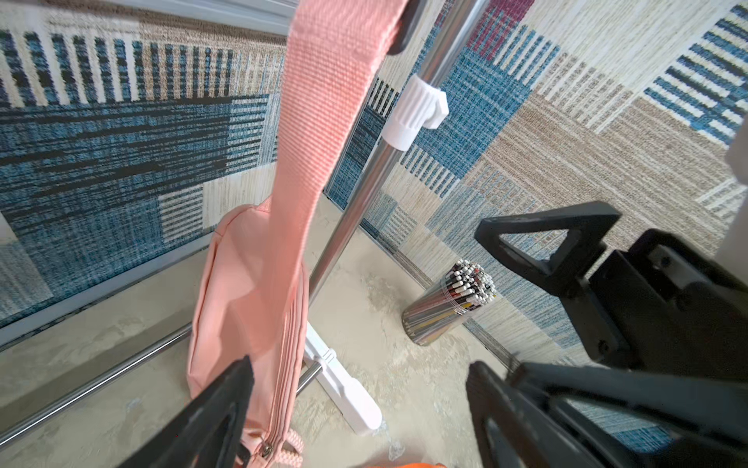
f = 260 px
Give the straight-line distance between the pen cup at 450,308 and the tool tip. Report lengths in centimetres. Answer: 42.3
